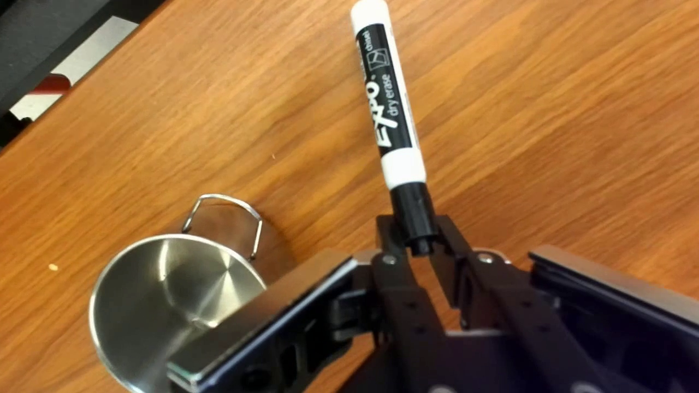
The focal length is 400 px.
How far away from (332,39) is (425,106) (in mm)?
66

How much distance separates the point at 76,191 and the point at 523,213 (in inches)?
11.10

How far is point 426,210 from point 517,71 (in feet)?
0.409

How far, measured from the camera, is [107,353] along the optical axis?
0.203 meters

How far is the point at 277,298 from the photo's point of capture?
0.347ft

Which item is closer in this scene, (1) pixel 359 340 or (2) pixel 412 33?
(1) pixel 359 340

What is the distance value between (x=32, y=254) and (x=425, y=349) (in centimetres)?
29.1

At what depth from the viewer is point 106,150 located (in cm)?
24.8

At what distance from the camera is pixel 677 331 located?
94mm

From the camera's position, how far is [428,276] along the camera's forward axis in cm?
12.0

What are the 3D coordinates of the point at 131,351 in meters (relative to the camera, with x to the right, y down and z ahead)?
(-0.118, 0.083, 0.217)

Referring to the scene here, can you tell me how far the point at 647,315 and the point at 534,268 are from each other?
1.15 inches

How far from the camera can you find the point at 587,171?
24.0cm

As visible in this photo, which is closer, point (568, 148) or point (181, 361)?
point (181, 361)

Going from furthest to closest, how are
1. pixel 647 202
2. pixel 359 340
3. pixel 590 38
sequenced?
1. pixel 647 202
2. pixel 590 38
3. pixel 359 340

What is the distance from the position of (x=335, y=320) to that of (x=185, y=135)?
0.610 feet

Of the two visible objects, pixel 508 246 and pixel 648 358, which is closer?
pixel 648 358

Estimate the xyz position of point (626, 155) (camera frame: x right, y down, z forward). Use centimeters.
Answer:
(16.3, -2.5, 23.7)

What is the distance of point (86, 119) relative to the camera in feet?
0.802

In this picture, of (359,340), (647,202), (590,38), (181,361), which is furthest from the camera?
(647,202)

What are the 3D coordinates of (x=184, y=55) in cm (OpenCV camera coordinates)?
(-9.6, -8.3, 23.3)

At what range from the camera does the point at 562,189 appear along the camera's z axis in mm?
243

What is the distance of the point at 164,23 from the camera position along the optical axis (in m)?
0.229
